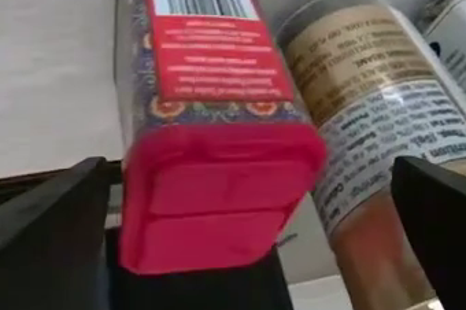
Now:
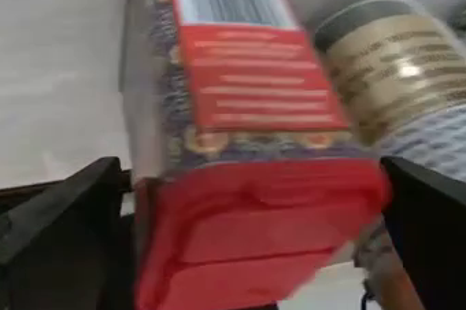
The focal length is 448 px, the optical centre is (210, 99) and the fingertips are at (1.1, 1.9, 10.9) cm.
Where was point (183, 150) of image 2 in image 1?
[147, 115]
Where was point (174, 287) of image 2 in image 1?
[150, 239]
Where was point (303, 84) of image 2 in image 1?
[256, 63]
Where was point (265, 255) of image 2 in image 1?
[227, 210]
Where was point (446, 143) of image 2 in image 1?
[386, 116]
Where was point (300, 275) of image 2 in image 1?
[265, 232]
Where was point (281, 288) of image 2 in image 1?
[252, 246]
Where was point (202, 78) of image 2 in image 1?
[167, 59]
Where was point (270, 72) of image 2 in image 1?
[228, 53]
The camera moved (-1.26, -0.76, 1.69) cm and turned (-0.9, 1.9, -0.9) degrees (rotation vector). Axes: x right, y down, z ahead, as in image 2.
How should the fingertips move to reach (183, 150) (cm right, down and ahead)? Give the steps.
Same point in image 1: (147, 115)
Lens distortion: small
Without the rotation = (147, 115) rotated by (0.9, -1.9, 0.9) degrees = (132, 107)
Disparity in x = 132 - 183 = -51 px
Pixels from centre = 132 - 210 = -78 px
Depth = (focal length · move right - pixels from centre · move ahead) / disparity = (448 · (-1.26) - (-78) · 1.69) / (-51) = (-564.48 - (-131.82)) / (-51) = -432.66 / (-51) = 8.5 cm
Right of the camera = (x - centre x) · depth / focal length = (183 - 210) · 8.5 / 448 = -0.5 cm
Down from the camera = (y - centre y) · depth / focal length = (150 - 99) · 8.5 / 448 = 1.0 cm
Offset = (right, down, depth) - fingertips = (-0.5, 1.0, 8.5) - (1.1, 1.9, 10.9) = (-1.6, -0.9, -2.4) cm
Between the fingers? maybe
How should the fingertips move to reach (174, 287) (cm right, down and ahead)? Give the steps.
Same point in image 1: (150, 239)
Lens distortion: small
Without the rotation = (150, 239) rotated by (0.9, -1.9, 0.9) degrees = (133, 231)
Disparity in y = 231 - 287 = -56 px
Pixels from centre = 231 - 99 = 132 px
Depth = (focal length · move down - pixels from centre · move ahead) / disparity = (448 · (-0.76) - 132 · 1.69) / (-56) = (-340.48 - 223.08) / (-56) = -563.56 / (-56) = 10.1 cm
Right of the camera = (x - centre x) · depth / focal length = (174 - 210) · 10.1 / 448 = -0.8 cm
Down from the camera = (y - centre y) · depth / focal length = (287 - 99) · 10.1 / 448 = 4.2 cm
Offset = (right, down, depth) - fingertips = (-0.8, 4.2, 10.1) - (1.1, 1.9, 10.9) = (-1.9, 2.3, -0.8) cm
Between the fingers? no
